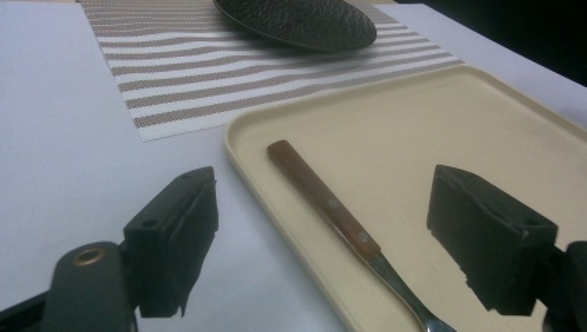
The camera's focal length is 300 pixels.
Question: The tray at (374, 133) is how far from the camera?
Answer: Somewhere near 10.1 inches.

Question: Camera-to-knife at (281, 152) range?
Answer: The camera is 8.0 inches from the knife at (281, 152).

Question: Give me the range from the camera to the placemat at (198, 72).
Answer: Roughly 10.6 inches from the viewpoint.

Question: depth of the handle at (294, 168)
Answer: 7.7 inches from the camera.

